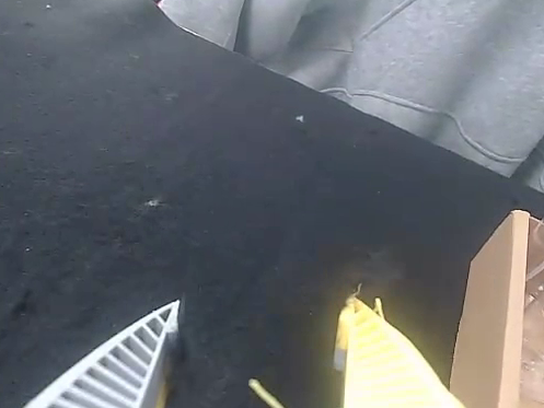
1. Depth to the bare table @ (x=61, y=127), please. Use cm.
around 31.0 cm
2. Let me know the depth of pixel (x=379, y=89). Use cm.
around 56.8 cm
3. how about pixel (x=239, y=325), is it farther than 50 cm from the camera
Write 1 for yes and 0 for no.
0
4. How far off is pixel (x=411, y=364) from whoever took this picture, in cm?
around 10.3 cm
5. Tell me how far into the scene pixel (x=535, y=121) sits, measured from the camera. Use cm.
around 52.3 cm
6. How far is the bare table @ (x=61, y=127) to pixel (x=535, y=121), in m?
around 0.452 m
